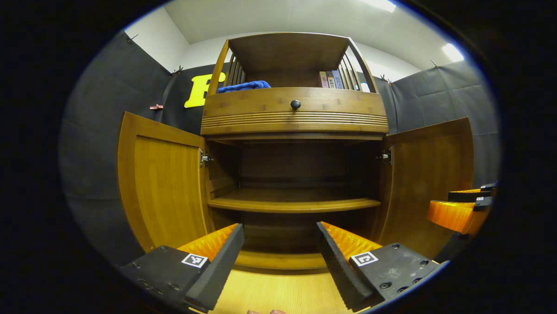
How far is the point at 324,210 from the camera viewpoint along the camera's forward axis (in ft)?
1.20

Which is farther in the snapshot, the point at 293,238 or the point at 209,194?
the point at 293,238

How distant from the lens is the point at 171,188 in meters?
0.25

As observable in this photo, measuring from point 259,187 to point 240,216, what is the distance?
0.24 meters

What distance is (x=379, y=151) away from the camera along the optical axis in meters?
0.39

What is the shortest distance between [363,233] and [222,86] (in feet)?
4.03

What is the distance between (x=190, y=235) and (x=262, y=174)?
0.51 m

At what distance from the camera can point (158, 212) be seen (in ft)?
0.64

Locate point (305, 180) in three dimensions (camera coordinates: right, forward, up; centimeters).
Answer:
(14.1, 74.6, -14.0)

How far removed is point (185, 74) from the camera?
34.53 inches

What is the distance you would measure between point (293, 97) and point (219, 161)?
37.4cm

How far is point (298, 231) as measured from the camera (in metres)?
0.72

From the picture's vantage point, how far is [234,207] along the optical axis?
39.3 cm

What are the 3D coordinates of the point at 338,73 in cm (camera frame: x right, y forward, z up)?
(31.3, 60.7, 49.0)

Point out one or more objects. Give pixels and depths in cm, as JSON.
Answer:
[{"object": "shoe cabinet", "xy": [295, 122], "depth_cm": 38.1}]

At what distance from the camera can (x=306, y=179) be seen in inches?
29.38

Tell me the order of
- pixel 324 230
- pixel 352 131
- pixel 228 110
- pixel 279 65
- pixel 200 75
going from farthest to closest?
1. pixel 200 75
2. pixel 279 65
3. pixel 228 110
4. pixel 352 131
5. pixel 324 230
